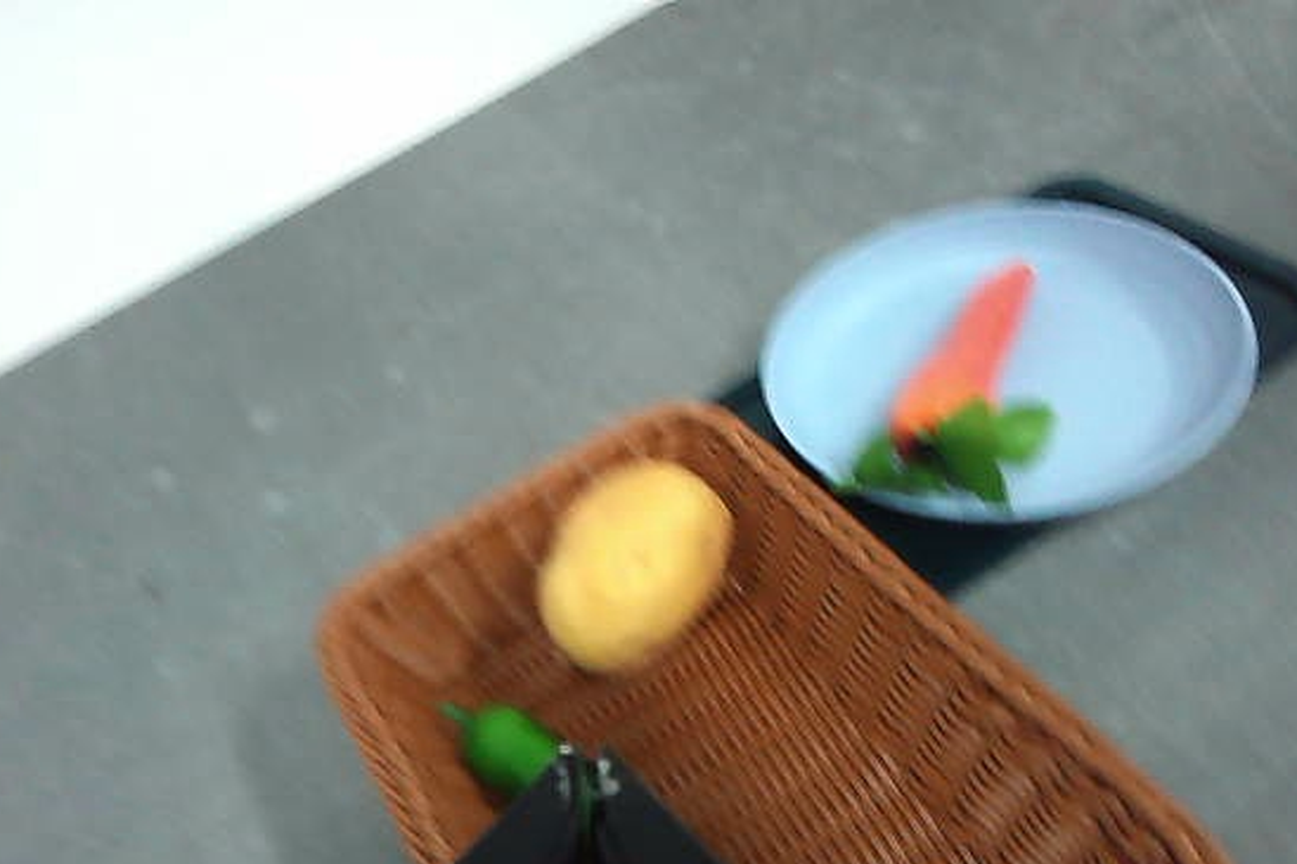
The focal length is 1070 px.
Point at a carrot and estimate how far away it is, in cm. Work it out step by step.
Position in the image: (959, 372)
Edge pixels: (942, 342), (997, 382)
Apparent size = sqrt((997 - 942)^2 + (382 - 342)^2) = 68 px
True size: about 3.2 cm
Depth = focal length * true size / apparent size = 1070 * 3.2 / 68 = 50.4 cm
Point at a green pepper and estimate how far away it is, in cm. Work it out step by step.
Position in the image: (507, 746)
Edge pixels: (471, 765), (517, 711)
Apparent size = sqrt((517 - 471)^2 + (765 - 711)^2) = 71 px
True size: about 2.6 cm
Depth = focal length * true size / apparent size = 1070 * 2.6 / 71 = 39.2 cm
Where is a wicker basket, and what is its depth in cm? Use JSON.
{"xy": [886, 775], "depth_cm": 38.9}
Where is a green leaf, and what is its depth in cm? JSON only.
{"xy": [1023, 427], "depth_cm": 40.8}
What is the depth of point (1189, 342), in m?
0.481
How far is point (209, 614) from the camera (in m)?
0.536
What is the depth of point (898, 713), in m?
0.381
